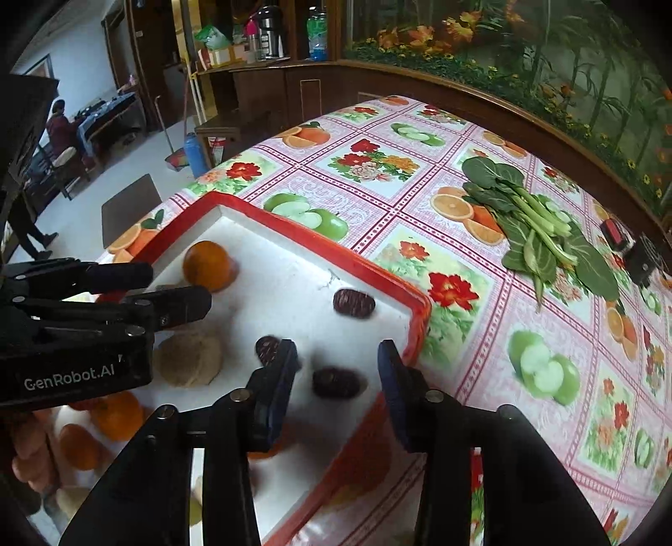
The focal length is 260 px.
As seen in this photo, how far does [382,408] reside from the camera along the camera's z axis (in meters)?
0.12

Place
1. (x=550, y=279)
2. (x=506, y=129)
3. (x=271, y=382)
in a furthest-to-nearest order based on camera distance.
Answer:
(x=506, y=129), (x=550, y=279), (x=271, y=382)

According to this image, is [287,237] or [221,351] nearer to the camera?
[221,351]

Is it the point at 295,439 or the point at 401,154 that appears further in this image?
the point at 401,154

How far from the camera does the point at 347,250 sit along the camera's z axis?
15.7 centimetres

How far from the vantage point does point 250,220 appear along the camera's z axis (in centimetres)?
19.6

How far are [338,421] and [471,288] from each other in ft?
0.45

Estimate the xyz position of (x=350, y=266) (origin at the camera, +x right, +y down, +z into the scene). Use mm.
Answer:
(10, -8, 164)

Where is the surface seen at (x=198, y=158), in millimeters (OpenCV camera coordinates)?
(-876, -785, 1370)

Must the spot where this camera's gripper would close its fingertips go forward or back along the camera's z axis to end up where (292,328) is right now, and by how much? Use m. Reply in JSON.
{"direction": "forward", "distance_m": 0.031}

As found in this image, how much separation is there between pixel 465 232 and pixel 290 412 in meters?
0.20

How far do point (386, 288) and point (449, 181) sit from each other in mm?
187

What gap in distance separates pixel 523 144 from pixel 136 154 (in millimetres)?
3370

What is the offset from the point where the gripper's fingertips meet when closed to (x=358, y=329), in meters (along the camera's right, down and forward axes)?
(0.014, -0.005, 0.031)

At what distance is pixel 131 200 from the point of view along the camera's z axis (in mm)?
699

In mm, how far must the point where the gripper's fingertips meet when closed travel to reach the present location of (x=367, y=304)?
42

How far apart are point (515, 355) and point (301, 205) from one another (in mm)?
218

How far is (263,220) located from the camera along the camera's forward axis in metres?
0.19

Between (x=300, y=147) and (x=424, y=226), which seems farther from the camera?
(x=300, y=147)

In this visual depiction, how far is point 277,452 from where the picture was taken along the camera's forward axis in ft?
0.38

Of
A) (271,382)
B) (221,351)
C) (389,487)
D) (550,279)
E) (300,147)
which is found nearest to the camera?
(271,382)

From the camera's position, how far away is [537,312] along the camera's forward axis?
16.4 cm

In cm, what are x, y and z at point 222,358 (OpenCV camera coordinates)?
(-7.0, 4.9, 14.7)

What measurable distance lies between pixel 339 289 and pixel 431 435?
0.11 metres

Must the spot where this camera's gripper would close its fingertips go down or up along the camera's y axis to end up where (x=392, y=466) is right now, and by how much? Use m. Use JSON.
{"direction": "down", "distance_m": 0.068}

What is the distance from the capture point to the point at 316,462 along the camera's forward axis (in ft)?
0.38

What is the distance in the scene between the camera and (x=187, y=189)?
0.24 meters
